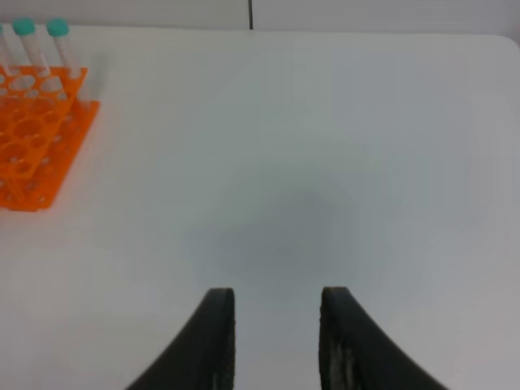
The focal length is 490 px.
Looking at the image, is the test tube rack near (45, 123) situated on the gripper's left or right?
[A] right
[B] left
[B]
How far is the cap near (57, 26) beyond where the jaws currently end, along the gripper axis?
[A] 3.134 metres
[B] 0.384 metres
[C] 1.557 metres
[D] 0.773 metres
[B]
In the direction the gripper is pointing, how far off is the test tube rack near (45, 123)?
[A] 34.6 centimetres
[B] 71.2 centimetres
[A]
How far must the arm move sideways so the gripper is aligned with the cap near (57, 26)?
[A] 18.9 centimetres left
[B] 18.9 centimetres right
[A]
